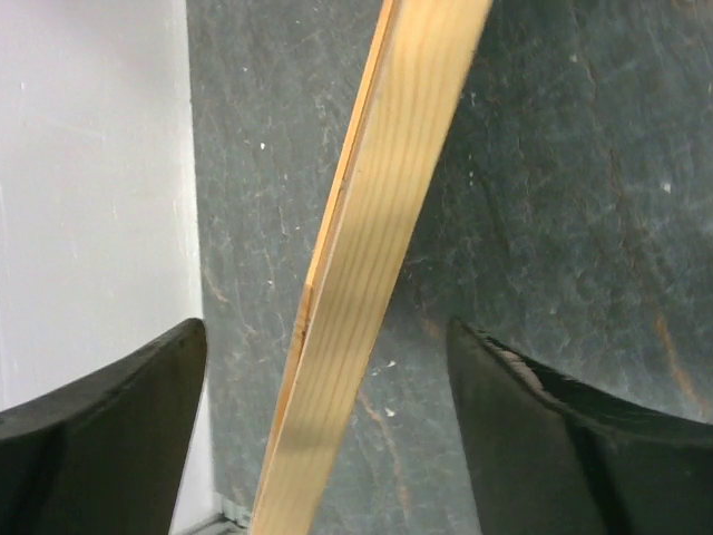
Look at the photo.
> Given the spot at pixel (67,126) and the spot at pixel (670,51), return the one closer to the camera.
spot at pixel (670,51)
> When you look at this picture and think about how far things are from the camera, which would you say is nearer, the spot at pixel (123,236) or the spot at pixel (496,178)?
spot at pixel (496,178)
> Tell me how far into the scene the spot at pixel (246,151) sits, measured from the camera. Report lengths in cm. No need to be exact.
57
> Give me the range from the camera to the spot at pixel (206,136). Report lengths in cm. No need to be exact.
62
